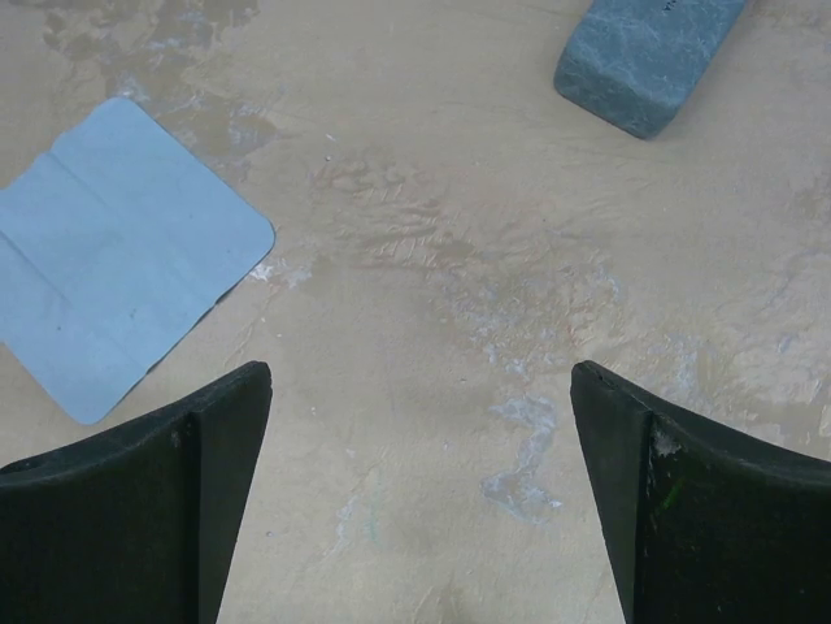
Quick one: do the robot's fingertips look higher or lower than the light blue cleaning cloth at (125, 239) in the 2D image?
Lower

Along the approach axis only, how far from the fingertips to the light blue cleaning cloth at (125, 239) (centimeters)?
About 12.1 cm

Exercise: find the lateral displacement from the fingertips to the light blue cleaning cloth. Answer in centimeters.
Left: 15.8 cm

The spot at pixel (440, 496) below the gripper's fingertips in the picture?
Yes

